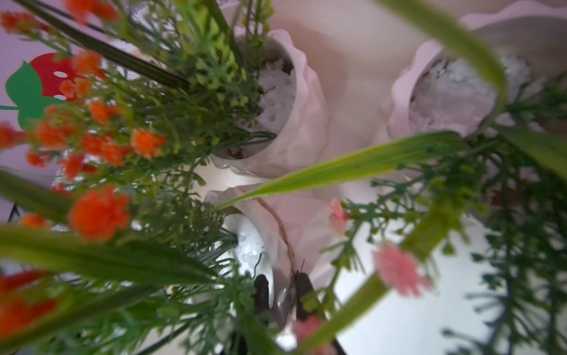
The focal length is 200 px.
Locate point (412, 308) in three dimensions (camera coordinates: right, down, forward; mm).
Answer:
(102, 95, 152)

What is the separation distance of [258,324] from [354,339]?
145mm

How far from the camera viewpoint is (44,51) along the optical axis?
0.309 m

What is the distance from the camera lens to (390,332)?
0.156 m

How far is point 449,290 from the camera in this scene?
0.144 metres

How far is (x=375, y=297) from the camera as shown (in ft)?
0.296

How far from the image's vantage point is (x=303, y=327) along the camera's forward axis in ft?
0.211

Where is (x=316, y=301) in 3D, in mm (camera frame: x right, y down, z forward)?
(14, 45, 75)

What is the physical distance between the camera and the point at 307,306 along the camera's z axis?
74mm

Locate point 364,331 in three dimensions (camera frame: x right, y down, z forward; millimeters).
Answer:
(69, 120, 163)

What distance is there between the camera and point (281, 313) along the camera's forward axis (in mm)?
87

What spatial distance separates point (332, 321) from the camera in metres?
0.068

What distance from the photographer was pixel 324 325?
6.4 centimetres
